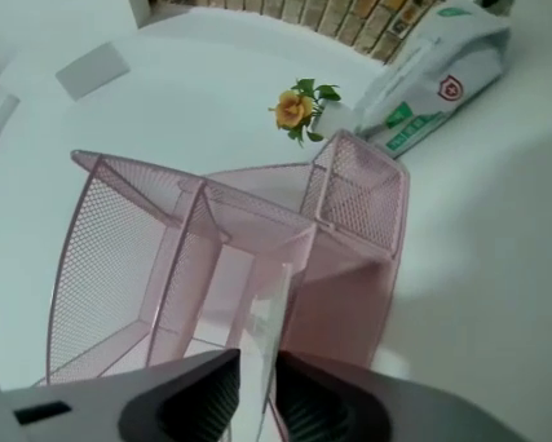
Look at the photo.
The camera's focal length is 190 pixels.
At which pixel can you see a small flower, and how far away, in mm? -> (300, 110), 290 mm
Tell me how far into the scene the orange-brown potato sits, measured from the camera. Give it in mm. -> not in frame
